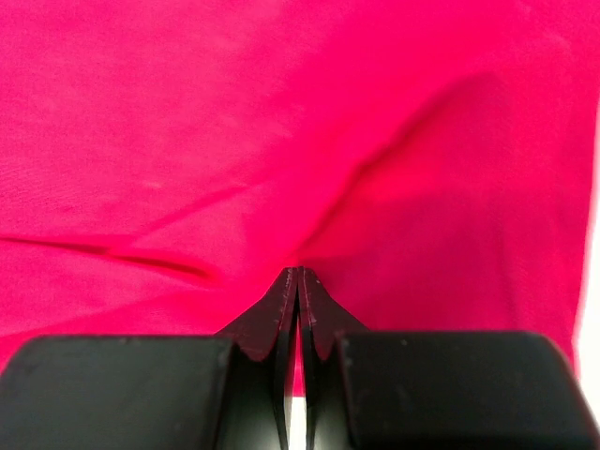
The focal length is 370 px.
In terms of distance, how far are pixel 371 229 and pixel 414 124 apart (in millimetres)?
44

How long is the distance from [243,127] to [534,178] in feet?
0.379

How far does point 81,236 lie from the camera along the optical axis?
6.28 inches

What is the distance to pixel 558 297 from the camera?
0.148 meters

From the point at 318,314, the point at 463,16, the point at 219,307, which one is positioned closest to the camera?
the point at 318,314

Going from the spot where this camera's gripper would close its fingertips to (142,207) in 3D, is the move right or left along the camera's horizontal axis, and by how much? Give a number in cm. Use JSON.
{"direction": "left", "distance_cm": 6.6}

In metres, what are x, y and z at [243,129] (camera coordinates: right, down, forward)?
(-0.021, -0.037, 0.146)

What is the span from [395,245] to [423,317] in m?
0.033

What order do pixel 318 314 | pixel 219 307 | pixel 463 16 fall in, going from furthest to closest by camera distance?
pixel 219 307, pixel 463 16, pixel 318 314

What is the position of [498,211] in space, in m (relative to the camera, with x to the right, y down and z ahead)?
(0.080, -0.005, 0.145)

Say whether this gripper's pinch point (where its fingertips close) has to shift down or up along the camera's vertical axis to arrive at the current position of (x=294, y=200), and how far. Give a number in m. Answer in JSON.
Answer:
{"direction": "up", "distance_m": 0.030}

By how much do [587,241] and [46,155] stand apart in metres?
0.224

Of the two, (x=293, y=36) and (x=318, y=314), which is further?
(x=293, y=36)

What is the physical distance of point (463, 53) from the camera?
0.138m

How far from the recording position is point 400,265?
14.9cm

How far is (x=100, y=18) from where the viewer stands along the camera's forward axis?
5.51 inches

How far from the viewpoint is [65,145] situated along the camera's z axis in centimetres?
15.3

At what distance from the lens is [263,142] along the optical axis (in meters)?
0.147

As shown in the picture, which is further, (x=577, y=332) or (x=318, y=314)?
(x=577, y=332)

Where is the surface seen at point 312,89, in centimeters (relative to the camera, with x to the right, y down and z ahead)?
(0.6, -5.2, 14.4)

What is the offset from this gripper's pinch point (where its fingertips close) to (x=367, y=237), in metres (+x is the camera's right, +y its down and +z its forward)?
(0.028, -0.015, 0.001)

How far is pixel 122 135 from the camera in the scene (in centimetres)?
15.1

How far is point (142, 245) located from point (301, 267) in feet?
0.235

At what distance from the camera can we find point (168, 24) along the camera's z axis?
0.458 feet

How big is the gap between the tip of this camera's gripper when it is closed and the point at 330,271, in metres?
0.015

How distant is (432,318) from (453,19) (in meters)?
0.116
